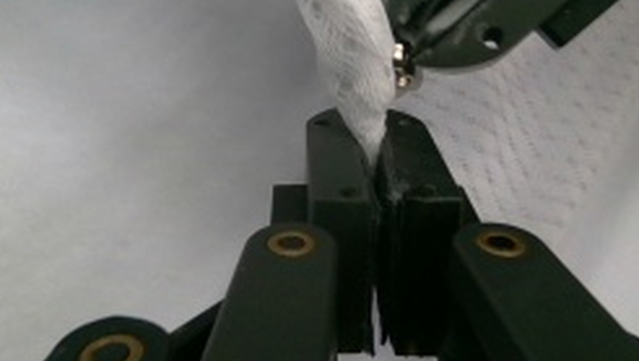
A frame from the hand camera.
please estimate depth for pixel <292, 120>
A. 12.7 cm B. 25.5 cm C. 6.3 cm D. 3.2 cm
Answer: A
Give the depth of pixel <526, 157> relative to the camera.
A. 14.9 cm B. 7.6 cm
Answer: A
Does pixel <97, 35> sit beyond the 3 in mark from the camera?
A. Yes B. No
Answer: A
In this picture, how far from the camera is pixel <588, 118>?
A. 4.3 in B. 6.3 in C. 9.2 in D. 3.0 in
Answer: B
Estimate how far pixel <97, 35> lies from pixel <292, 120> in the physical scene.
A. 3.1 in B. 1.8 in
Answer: B
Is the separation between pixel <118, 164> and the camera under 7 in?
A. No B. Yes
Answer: B
